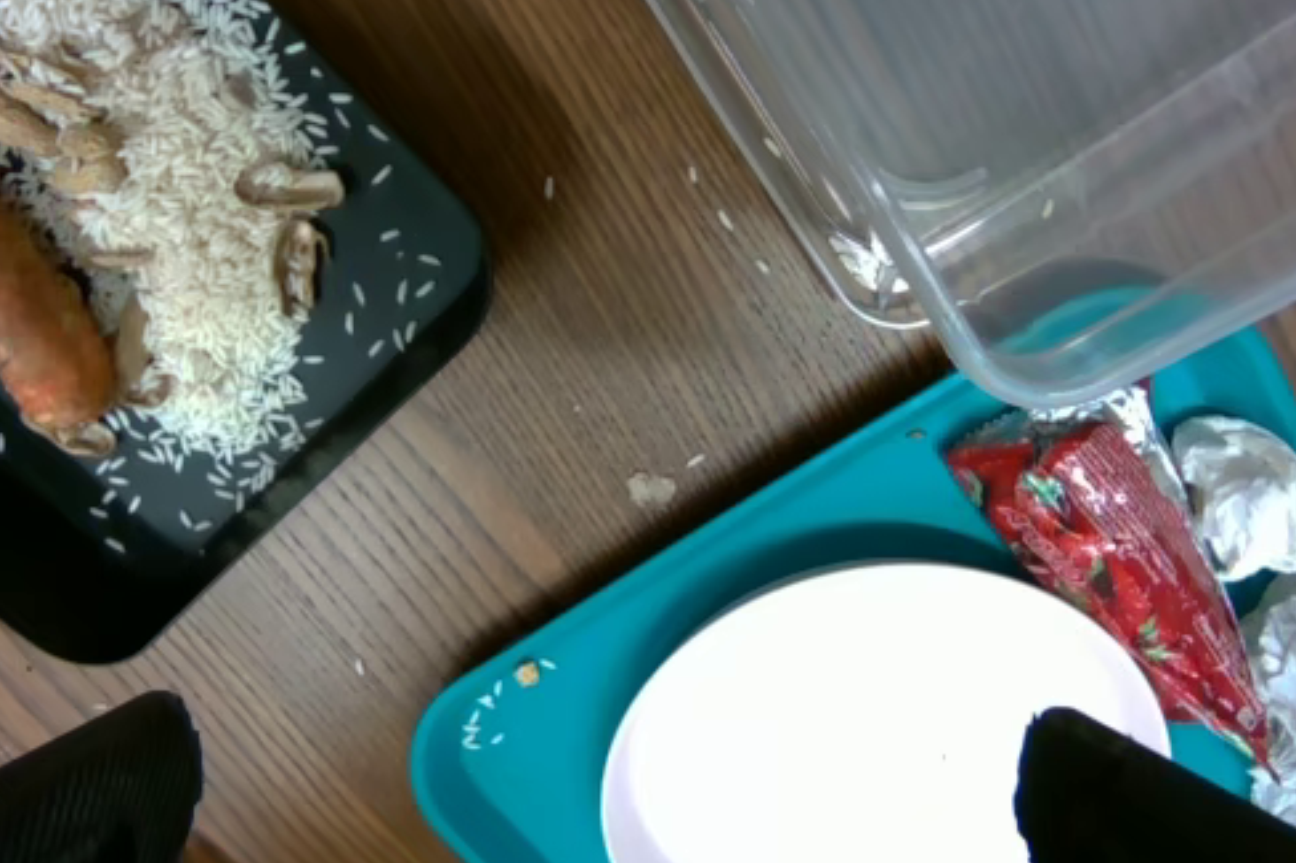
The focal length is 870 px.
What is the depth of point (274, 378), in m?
0.263
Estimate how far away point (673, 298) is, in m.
0.256
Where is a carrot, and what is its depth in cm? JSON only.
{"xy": [14, 296], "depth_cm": 22.9}
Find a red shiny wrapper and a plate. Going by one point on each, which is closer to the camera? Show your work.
Red shiny wrapper: at (1053, 473), depth ≈ 24.0 cm
Plate: at (816, 742), depth ≈ 29.8 cm
Depths: 24.0 < 29.8
Closer to the camera: red shiny wrapper
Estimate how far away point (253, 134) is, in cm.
23.6
